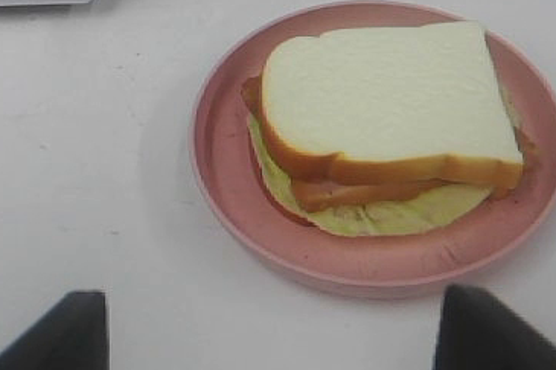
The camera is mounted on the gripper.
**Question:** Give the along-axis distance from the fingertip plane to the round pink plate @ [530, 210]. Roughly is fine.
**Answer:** 262 mm

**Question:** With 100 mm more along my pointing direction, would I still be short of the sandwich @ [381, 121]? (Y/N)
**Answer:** Y

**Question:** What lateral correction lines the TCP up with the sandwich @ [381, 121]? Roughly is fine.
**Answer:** 64 mm right

